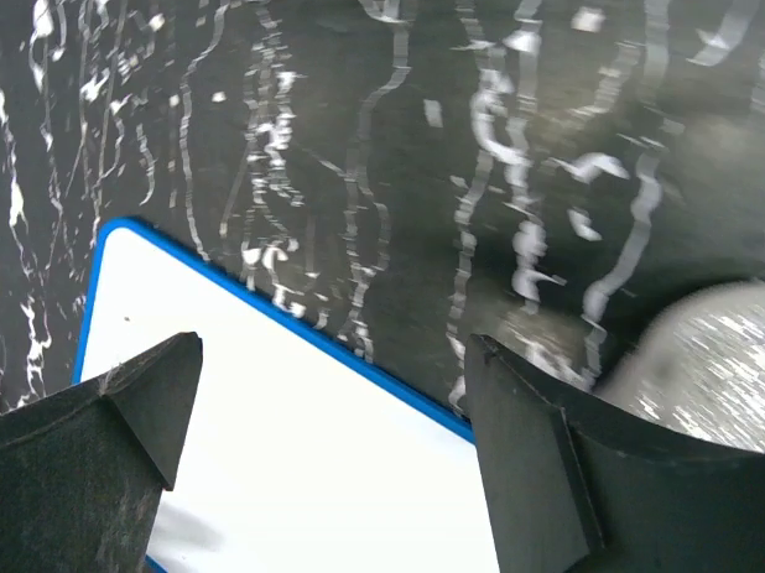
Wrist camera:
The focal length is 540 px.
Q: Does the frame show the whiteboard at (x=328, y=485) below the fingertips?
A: yes
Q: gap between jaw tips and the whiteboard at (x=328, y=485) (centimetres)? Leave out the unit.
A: 14.4
